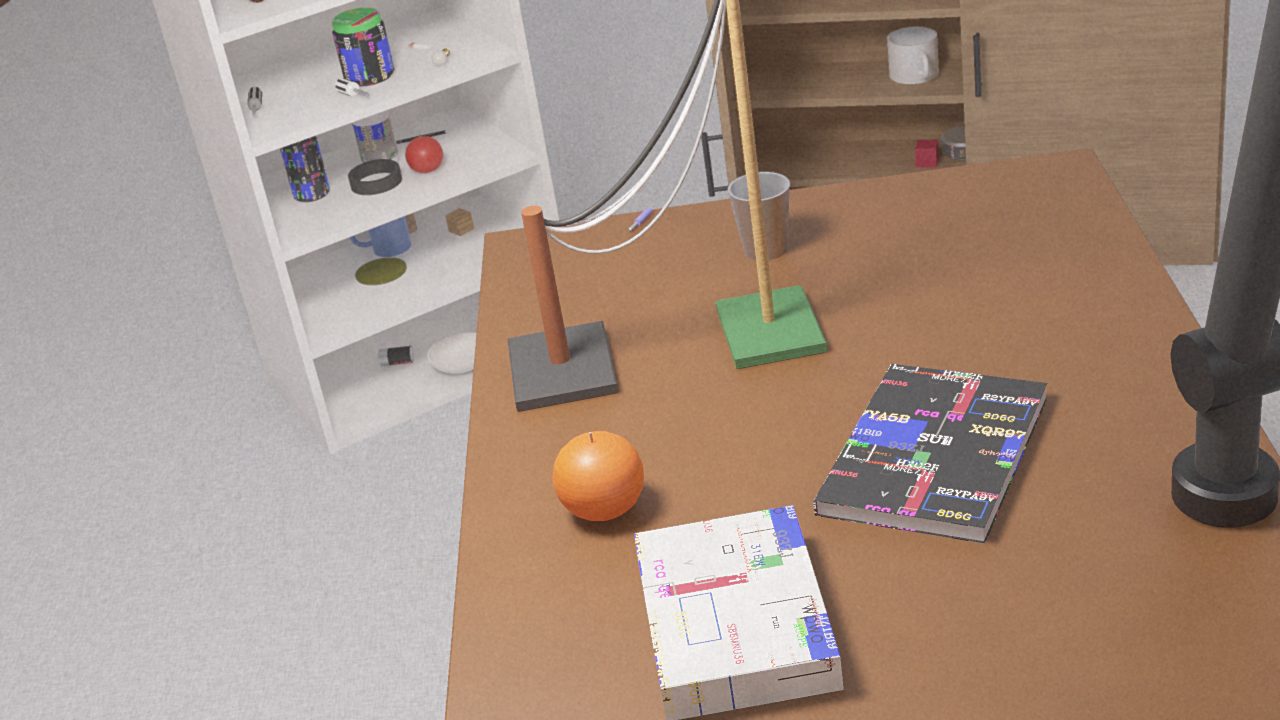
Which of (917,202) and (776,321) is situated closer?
(776,321)

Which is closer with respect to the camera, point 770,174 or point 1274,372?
point 1274,372

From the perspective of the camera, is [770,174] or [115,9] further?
[115,9]

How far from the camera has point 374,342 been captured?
130.76 inches

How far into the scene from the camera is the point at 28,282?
3782 millimetres

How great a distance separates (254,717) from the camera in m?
2.50

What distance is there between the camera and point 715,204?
2.03 meters

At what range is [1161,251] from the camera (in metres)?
3.17

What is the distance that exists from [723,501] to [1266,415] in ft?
5.03

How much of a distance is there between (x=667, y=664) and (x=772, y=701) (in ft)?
0.28

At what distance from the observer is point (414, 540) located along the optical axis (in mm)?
2799

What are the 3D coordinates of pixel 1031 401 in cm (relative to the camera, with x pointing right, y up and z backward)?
(36.0, -3.8, -158.2)

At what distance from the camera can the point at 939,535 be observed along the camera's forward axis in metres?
1.47

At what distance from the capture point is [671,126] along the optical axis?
400.2 cm

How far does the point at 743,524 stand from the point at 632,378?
1.054 feet

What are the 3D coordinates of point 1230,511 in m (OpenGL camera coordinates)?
(0.484, -0.124, -1.410)

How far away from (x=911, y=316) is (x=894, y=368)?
12.4 cm

